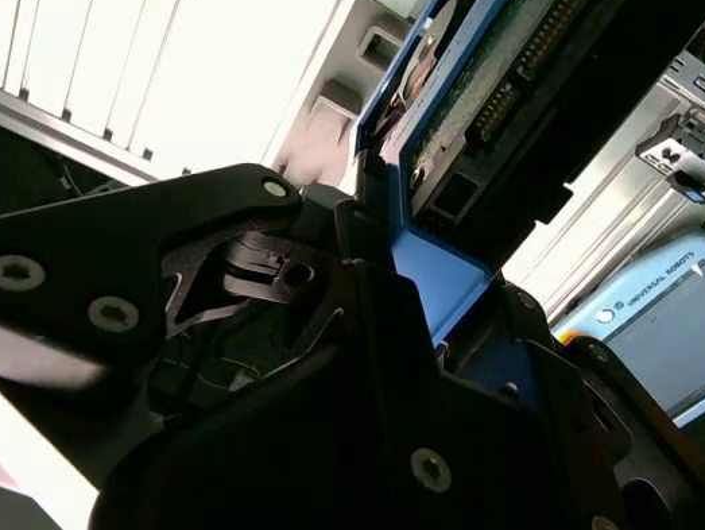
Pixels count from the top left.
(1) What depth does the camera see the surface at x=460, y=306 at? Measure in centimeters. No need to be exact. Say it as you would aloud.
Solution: Thirteen centimetres
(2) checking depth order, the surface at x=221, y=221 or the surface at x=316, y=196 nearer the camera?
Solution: The surface at x=221, y=221
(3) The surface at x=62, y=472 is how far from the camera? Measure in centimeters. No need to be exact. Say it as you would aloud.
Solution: Seven centimetres
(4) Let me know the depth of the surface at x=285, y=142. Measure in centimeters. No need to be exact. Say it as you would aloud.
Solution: Fifty centimetres
